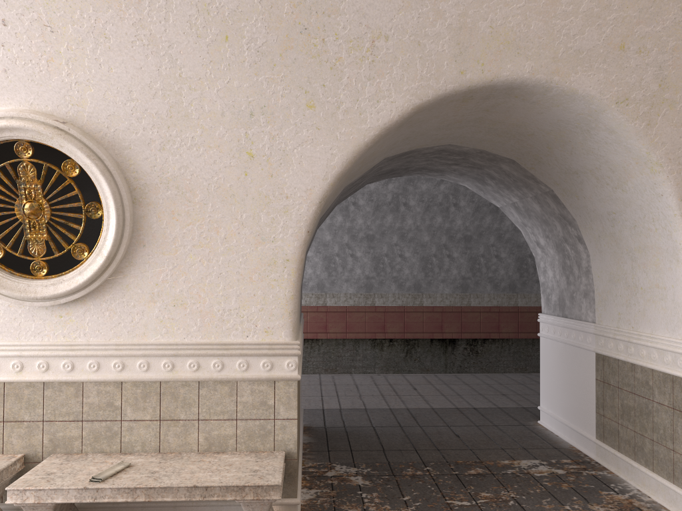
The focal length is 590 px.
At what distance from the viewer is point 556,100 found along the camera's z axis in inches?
150

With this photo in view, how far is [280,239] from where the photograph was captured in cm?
387

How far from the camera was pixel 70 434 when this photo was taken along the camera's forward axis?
12.6 ft

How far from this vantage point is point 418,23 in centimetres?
331

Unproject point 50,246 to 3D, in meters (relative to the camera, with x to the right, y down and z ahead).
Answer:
(-2.04, -0.06, 4.16)

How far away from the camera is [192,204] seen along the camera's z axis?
3.78 meters

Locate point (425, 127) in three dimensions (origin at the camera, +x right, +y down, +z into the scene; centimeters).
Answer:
(64, -96, 442)

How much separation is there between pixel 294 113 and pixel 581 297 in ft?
11.7

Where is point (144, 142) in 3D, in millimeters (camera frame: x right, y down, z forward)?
(-1204, -693, 3626)

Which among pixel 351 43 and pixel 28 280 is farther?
pixel 28 280

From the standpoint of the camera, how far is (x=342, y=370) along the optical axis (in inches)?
481

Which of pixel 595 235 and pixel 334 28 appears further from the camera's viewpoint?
pixel 595 235

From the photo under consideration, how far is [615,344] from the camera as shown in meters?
5.02

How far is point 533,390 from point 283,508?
18.0ft

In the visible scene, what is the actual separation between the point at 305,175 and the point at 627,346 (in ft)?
10.0

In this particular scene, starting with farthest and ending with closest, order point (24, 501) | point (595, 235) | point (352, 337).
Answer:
point (352, 337)
point (595, 235)
point (24, 501)

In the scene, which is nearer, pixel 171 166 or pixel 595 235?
pixel 171 166

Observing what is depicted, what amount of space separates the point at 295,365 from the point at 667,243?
2.77 m

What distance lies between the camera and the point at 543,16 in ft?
10.9

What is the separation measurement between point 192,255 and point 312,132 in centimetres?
112

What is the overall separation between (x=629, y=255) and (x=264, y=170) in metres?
3.02

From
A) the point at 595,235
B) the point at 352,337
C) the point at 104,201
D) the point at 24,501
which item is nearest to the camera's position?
the point at 24,501

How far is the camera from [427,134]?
4.78 meters
